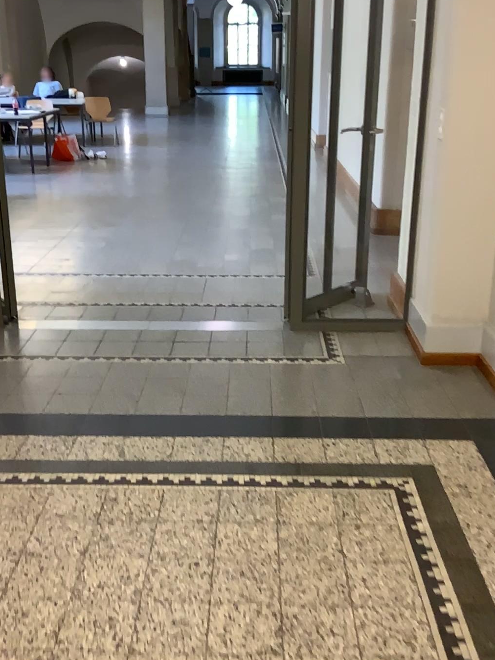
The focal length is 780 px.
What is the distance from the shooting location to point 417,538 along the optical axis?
2.56 meters

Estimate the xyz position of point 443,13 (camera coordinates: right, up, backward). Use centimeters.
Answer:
(92, 148, -363)

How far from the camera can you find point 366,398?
3556 mm

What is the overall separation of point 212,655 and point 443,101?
107 inches

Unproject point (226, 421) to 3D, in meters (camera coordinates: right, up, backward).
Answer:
(-0.09, -0.39, -3.35)

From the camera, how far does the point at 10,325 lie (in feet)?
14.5

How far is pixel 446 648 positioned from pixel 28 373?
241cm

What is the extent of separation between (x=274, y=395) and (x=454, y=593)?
1445mm

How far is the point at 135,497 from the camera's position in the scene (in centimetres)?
278

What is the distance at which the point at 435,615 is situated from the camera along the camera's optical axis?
222 cm

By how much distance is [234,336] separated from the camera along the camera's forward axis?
4.30m

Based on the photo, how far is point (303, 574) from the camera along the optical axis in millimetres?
2393

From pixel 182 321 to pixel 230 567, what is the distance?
88.6 inches

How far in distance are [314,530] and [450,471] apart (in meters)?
0.65

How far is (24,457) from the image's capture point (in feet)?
9.97

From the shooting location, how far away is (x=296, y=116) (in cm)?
405

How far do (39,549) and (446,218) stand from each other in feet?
7.86

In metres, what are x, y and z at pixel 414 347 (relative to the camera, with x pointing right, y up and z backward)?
(0.88, -0.09, -4.15)
